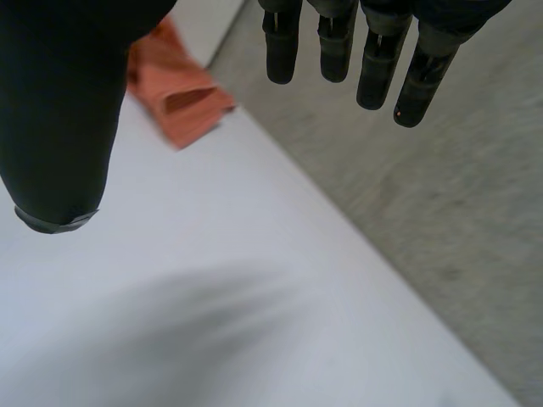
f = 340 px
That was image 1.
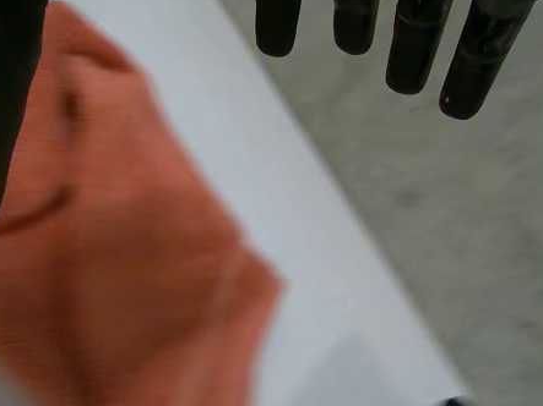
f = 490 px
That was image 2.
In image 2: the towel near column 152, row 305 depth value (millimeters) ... 293
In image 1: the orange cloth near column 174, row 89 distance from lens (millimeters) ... 513
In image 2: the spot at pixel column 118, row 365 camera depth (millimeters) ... 255
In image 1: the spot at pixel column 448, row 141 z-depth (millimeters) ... 579
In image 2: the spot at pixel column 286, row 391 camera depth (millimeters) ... 343
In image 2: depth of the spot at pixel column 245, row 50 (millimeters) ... 696
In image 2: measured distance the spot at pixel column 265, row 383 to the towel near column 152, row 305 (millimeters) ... 102
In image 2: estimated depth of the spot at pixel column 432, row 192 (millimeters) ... 603
